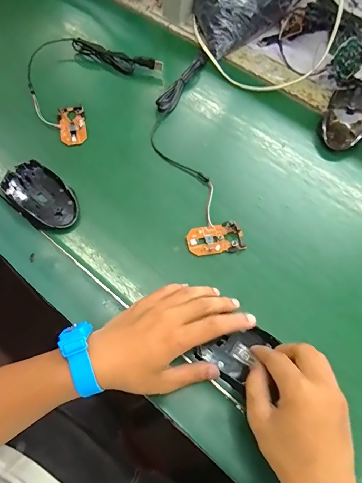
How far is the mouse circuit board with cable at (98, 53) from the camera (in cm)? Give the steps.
Endpoints: (27, 74), (162, 74)
Physical size ≈ 20.1 cm
Size in pixels = 162 − 27 = 135 px
Focal length ≈ 350 px
Distance = focal length × physical size / size in pixels = 350 × 20.1 / 135 = 52.1 cm
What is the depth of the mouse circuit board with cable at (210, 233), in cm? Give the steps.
Endpoints: (195, 59), (237, 251)
Physical size ≈ 26.9 cm
Size in pixels = √((237 − 195)² + (251 − 59)²) = 197 px
Distance = focal length × physical size / size in pixels = 350 × 26.9 / 197 = 47.8 cm
